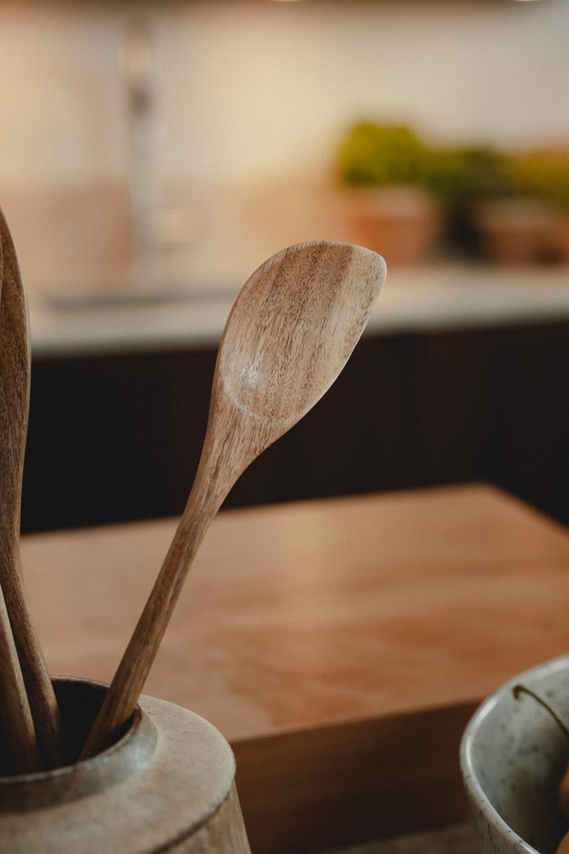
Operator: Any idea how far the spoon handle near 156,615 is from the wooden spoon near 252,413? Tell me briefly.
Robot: 100 mm
